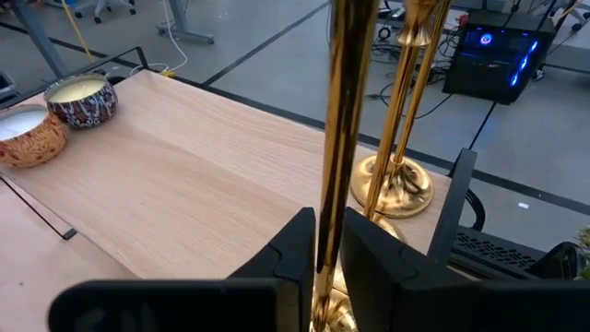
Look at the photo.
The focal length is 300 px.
How far do the fingertips need to slide left or right to match up with the gold candle stick holder seen at <396, 195>? Tell me briefly.

Best guess: 68 millimeters to the right.

Distance, please: fingertips to the pale round candle seen at <72, 92>. Answer in a sentence.

It's 323 millimeters.

How much approach distance remains between the fingertips and the gold candle stick holder seen at <396, 195>? Tell me briefly.

115 millimeters or so.

